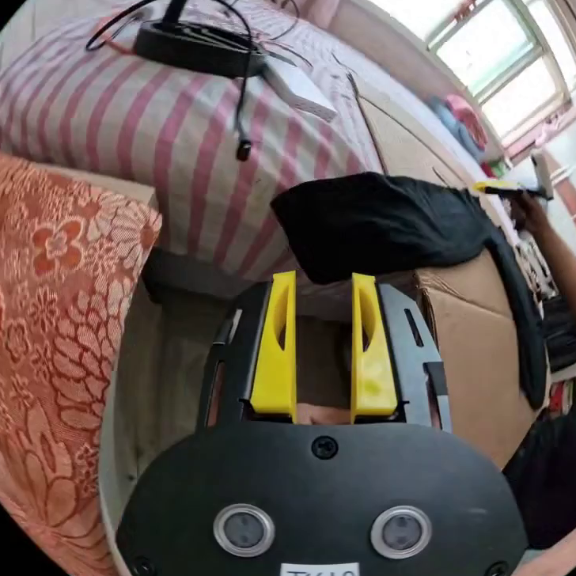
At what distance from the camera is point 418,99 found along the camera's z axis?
64.62 inches

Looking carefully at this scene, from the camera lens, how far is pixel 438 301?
21.8 cm

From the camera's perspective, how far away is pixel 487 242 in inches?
17.19

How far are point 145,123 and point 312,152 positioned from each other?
0.631 ft

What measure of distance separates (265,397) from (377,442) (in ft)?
0.12

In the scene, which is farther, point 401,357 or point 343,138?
point 343,138

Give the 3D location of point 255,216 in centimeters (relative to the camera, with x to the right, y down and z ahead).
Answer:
(-3.7, -8.0, 24.4)

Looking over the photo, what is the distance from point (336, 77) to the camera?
0.48 metres

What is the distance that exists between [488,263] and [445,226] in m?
0.24

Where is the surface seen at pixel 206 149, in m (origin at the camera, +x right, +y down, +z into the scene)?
(-0.084, -0.134, 0.188)

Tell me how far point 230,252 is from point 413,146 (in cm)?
54.5

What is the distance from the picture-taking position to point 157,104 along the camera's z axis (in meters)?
0.16

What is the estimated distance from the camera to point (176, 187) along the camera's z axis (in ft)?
0.66

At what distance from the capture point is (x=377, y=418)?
6.1cm

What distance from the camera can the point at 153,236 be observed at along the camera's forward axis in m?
0.16

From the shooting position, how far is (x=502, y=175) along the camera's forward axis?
202.9 centimetres

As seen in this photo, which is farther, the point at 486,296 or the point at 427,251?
the point at 486,296

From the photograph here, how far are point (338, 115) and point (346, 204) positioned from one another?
21.9 centimetres

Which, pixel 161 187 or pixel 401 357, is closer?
pixel 401 357

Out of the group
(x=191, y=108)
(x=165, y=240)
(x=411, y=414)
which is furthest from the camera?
(x=165, y=240)

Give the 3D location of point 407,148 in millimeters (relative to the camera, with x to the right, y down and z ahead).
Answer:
(279, -337, 421)

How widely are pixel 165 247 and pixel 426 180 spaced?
51.3 centimetres

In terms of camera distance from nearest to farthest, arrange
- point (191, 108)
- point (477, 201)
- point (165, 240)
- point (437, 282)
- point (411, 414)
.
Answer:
1. point (411, 414)
2. point (191, 108)
3. point (437, 282)
4. point (165, 240)
5. point (477, 201)
